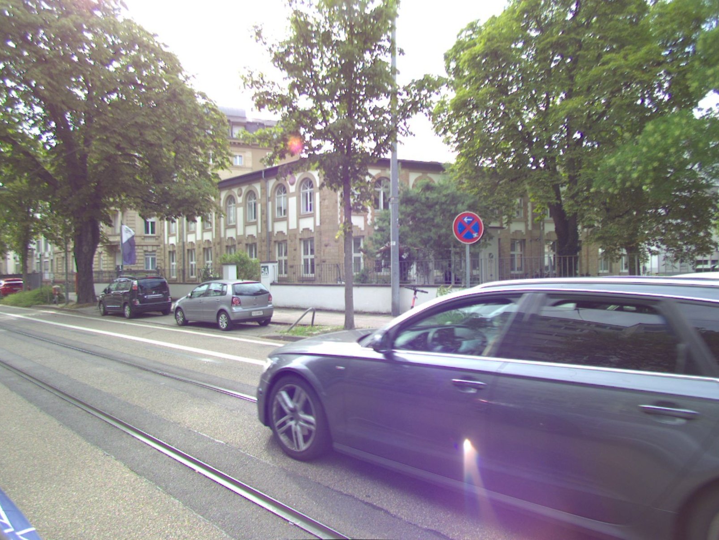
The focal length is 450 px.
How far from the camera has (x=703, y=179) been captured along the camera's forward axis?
14838mm

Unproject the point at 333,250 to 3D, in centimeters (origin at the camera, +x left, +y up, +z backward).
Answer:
(150, 108, -2534)

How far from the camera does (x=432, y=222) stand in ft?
66.3

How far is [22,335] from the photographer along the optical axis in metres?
12.1

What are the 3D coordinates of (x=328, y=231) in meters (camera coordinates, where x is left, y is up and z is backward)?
(1.79, 2.14, -25.23)

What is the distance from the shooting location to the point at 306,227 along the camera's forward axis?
2661 centimetres

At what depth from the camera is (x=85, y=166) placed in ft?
75.5

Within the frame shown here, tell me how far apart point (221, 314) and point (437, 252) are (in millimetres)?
10652

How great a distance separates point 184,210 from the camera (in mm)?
19371

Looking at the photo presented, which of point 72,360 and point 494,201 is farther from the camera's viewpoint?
point 494,201

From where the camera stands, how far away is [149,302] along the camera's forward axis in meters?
17.1

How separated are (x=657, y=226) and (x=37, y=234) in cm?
3573

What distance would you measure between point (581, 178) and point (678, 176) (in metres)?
3.78

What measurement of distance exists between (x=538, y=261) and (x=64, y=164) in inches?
1168

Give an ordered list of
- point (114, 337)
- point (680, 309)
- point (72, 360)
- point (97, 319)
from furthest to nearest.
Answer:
point (97, 319) > point (114, 337) > point (72, 360) > point (680, 309)

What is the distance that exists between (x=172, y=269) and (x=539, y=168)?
29.7 m

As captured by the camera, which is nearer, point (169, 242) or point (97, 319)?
point (97, 319)

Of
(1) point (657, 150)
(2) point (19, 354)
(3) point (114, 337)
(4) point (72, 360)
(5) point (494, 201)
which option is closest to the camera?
(4) point (72, 360)

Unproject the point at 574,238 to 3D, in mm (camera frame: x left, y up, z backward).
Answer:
(-10105, 1433, -21522)

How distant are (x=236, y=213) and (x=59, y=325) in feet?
55.6

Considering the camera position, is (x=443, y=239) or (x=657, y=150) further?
(x=443, y=239)

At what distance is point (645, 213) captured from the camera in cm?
1735

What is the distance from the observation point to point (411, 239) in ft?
62.6
